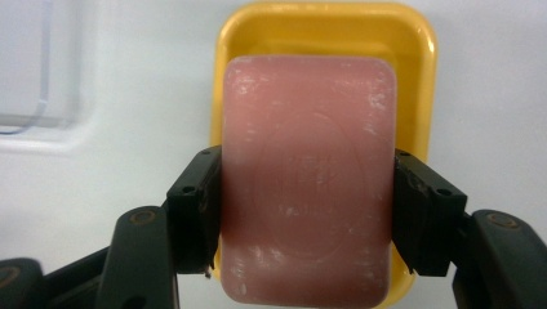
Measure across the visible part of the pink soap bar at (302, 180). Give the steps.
Physical span ≈ 4.6 cm
Edges: (222, 178), (392, 184)
Span in the image = √((392 - 222)² + (184 - 178)²) = 170 px
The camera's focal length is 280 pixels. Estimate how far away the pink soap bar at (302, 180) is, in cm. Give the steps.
Distance from the camera = focal length · physical span / span in the image = 280 · 4.6 / 170 = 7.6 cm
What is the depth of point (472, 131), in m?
0.14
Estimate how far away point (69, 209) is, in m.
0.17
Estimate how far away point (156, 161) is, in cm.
16.5
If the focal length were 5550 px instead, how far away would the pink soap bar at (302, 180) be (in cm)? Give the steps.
Distance from the camera = focal length · physical span / span in the image = 5550 · 4.6 / 170 = 150.2 cm
